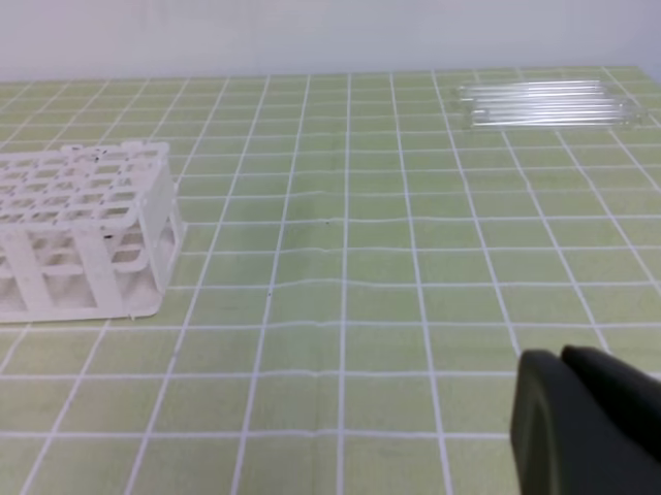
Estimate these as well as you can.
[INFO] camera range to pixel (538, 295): 38.2 centimetres.
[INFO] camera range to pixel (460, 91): 67.1 centimetres.
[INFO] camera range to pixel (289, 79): 72.4 centimetres.
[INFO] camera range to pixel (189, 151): 57.3 centimetres.
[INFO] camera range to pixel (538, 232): 43.9 centimetres.
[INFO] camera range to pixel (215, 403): 31.9 centimetres.
